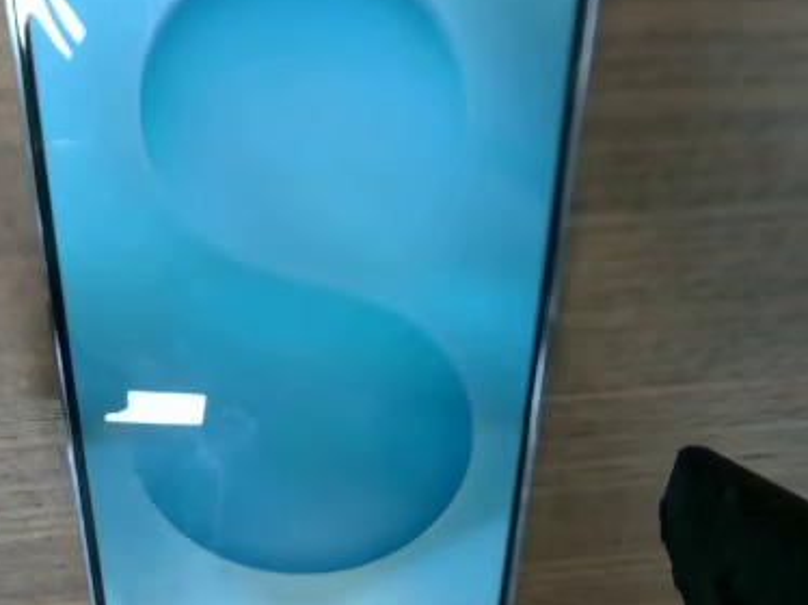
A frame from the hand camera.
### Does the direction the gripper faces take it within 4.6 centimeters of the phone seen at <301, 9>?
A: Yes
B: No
B

